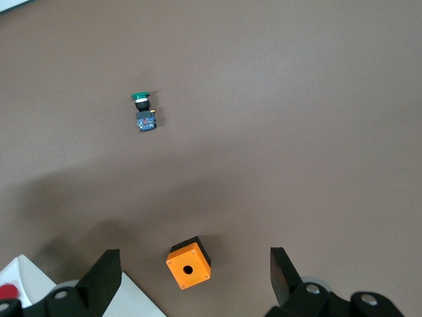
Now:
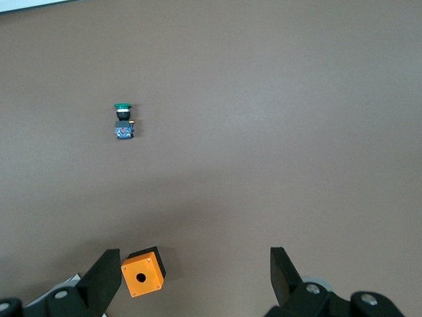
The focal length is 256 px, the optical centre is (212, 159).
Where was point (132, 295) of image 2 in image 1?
[182, 287]
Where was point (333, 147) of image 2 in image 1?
[377, 106]
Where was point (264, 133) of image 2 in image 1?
[297, 102]
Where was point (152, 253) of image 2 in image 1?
[195, 244]
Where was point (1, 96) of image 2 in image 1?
[16, 104]
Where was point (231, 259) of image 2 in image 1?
[277, 240]
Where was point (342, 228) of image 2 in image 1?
[395, 193]
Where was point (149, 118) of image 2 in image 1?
[170, 104]
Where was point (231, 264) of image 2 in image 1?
[277, 245]
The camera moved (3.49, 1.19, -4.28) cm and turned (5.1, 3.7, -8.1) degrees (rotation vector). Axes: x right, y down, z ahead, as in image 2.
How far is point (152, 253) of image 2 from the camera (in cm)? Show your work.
Match in image 1: (195, 244)
Lens distortion: small
With the camera's turn undone = (195, 244) rotated by (-5.1, -3.7, 8.1) degrees = (163, 266)
Parallax in y = 266 - 253 = 13 px
Pixels from centre = 266 - 159 = 107 px
Depth = (focal length * move down - pixels from centre * move ahead) / parallax = (256 * 1.19 - 107 * (-4.28)) / 13 = (304.64 - (-457.96)) / 13 = 762.6 / 13 = 58.7 cm
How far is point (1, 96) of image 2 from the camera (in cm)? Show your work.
Match in image 1: (16, 104)
Lens distortion: small
With the camera's turn undone = (16, 104) rotated by (-5.1, -3.7, 8.1) degrees = (1, 96)
Parallax in x = 1 - 1 = 0 px, too small to triangulate
Depth ≈ 59.3 cm
